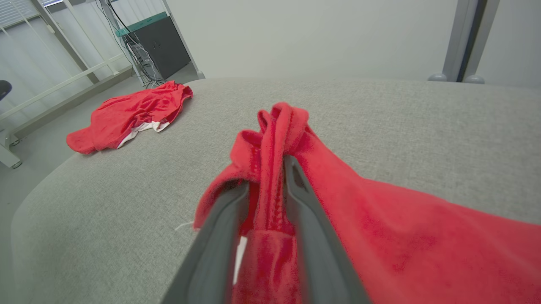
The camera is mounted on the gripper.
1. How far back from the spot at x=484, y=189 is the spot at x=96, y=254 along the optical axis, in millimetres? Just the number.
60
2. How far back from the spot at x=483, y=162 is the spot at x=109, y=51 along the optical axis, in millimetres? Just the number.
2418
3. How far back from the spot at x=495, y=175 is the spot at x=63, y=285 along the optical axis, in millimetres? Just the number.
43
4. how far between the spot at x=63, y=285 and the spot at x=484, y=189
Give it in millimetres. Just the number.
364
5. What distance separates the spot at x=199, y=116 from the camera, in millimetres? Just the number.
342
